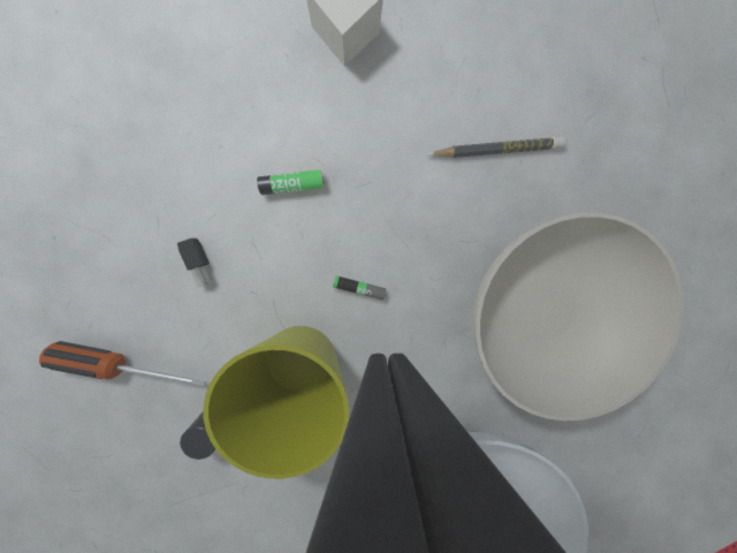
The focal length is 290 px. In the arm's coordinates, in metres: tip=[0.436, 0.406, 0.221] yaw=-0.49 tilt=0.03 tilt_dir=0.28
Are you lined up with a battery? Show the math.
Battery: pixel (359, 287)
Where the gripper would land: (368, 295)
Error right in the image ≈ -0.008 m
Error up in the image ≈ 0.009 m
Image right, in the arm's axes = (cos(yaw), sin(yaw)) = (cos(-0.49), sin(-0.49)) = (0.882, -0.471)
Image up, in the arm's axes = (-sin(yaw), cos(yaw)) = (0.471, 0.882)
Move = error right × image right + error up × image up = -0.008 × (0.882, -0.471) + 0.009 × (0.471, 0.882) = (-0.003, 0.012) m
New position = tip + move = (0.436, 0.406) + (-0.003, 0.012) = (0.433, 0.418) m
Length of the move = √((-0.003)² + 0.012²) = 0.012 m
Lined up (within 0.02 m)? 0.012 < 0.02, so yes
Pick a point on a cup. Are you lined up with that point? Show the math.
Cup: pixel (279, 406)
Where the gripper would land: (368, 295)
Error right in the image ≈ -0.073 m
Error up in the image ≈ -0.086 m
Image right, in the arm's axes = (cos(yaw), sin(yaw)) = (cos(-0.49), sin(-0.49)) = (0.882, -0.471)
Image up, in the arm's axes = (-sin(yaw), cos(yaw)) = (0.471, 0.882)
Move = error right × image right + error up × image up = -0.073 × (0.882, -0.471) + (-0.086) × (0.471, 0.882) = (-0.105, -0.041) m
New position = tip + move = (0.436, 0.406) + (-0.105, -0.041) = (0.331, 0.365) m
Length of the move = √((-0.105)² + (-0.041)²) = 0.113 m
Lined up (within 0.02 m)? 0.113 ≥ 0.02, so no
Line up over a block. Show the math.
Block: pixel (346, 24)
Where the gripper would land: (368, 295)
Error right in the image ≈ -0.018 m
Error up in the image ≈ 0.189 m
Image right, in the arm's axes = (cos(yaw), sin(yaw)) = (cos(-0.49), sin(-0.49)) = (0.882, -0.471)
Image up, in the arm's axes = (-sin(yaw), cos(yaw)) = (0.471, 0.882)
Move = error right × image right + error up × image up = -0.018 × (0.882, -0.471) + 0.189 × (0.471, 0.882) = (0.073, 0.175) m
New position = tip + move = (0.436, 0.406) + (0.073, 0.175) = (0.509, 0.581) m
Length of the move = √(0.073² + 0.175²) = 0.190 m
Lined up before moving (within 0.02 m)? 0.190 ≥ 0.02, so no
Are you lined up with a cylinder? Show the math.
Cylinder: pixel (197, 440)
Where the gripper would land: (368, 295)
Error right in the image ≈ -0.135 m
Error up in the image ≈ -0.107 m
Image right, in the arm's axes = (cos(yaw), sin(yaw)) = (cos(-0.49), sin(-0.49)) = (0.882, -0.471)
Image up, in the arm's axes = (-sin(yaw), cos(yaw)) = (0.471, 0.882)
Move = error right × image right + error up × image up = -0.135 × (0.882, -0.471) + (-0.107) × (0.471, 0.882) = (-0.169, -0.031) m
New position = tip + move = (0.436, 0.406) + (-0.169, -0.031) = (0.267, 0.375) m
Length of the move = √((-0.169)² + (-0.031)²) = 0.172 m
Lined up (within 0.02 m)? 0.172 ≥ 0.02, so no
